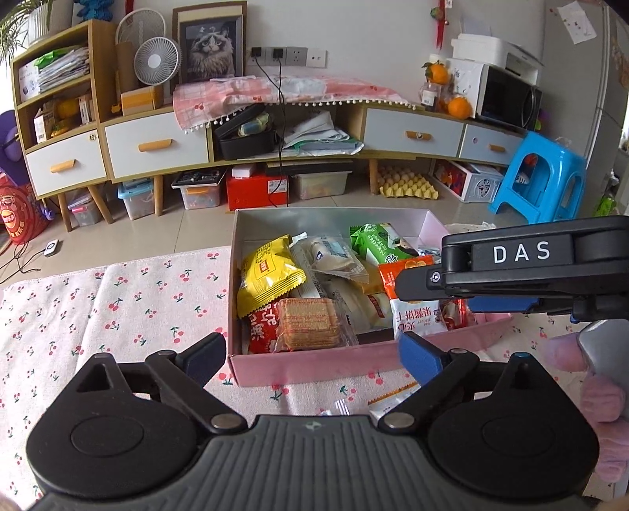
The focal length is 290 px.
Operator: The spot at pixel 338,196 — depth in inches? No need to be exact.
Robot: 46
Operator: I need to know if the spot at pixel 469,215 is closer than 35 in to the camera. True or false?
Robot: False
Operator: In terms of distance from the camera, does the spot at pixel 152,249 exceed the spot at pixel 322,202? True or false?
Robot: False
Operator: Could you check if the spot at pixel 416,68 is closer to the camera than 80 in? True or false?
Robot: True
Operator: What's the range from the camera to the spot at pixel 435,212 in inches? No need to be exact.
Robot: 45
